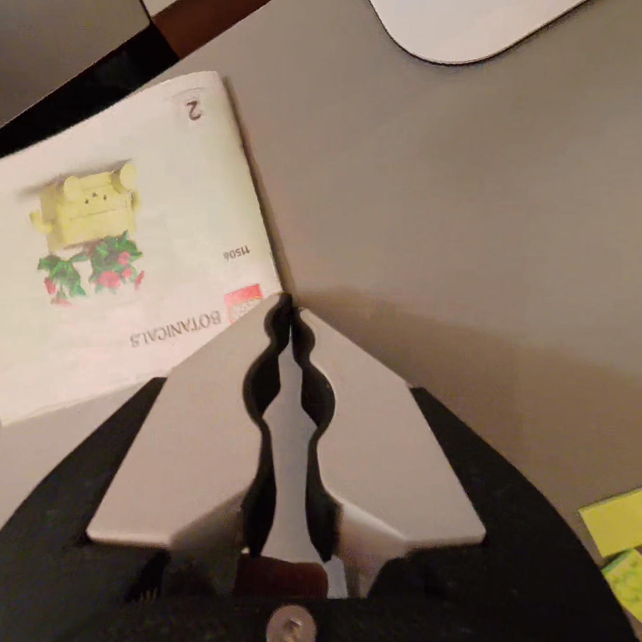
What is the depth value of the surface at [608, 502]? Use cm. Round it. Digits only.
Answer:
14
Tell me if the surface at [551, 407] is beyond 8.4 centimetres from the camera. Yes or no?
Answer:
Yes
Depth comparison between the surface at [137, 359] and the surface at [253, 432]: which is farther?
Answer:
surface at [137, 359]
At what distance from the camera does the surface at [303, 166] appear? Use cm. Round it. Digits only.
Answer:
16
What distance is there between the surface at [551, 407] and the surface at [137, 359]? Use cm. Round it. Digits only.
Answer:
16
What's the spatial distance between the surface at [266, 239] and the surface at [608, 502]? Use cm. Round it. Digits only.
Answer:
15
